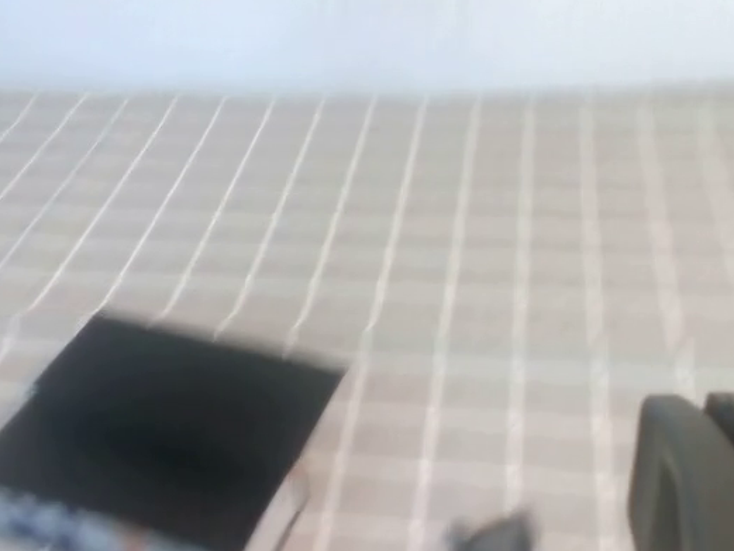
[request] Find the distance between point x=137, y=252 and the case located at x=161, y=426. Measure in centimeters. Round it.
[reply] 22 centimeters
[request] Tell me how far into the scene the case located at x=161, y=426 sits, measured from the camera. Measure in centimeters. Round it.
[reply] 45 centimeters
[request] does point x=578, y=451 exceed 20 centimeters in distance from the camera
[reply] Yes
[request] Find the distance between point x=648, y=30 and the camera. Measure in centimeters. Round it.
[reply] 73 centimeters
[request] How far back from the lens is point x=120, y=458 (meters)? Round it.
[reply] 0.44 meters
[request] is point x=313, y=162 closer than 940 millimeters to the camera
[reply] Yes
